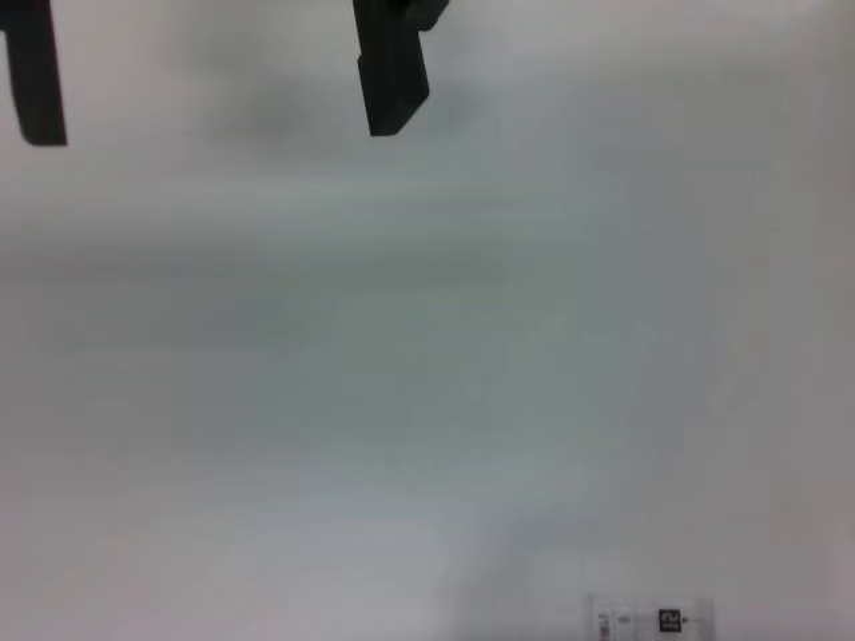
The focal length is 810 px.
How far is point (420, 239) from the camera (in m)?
0.251
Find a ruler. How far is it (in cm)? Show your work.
Pixel: (651, 621)
Endpoints: (585, 617), (714, 617)
Apparent size = 714 - 585 = 129 px
Real size: about 3.2 cm
Depth = focal length * real size / apparent size = 810 * 3.2 / 129 = 20.1 cm
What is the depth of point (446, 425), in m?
0.226
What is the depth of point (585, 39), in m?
0.283
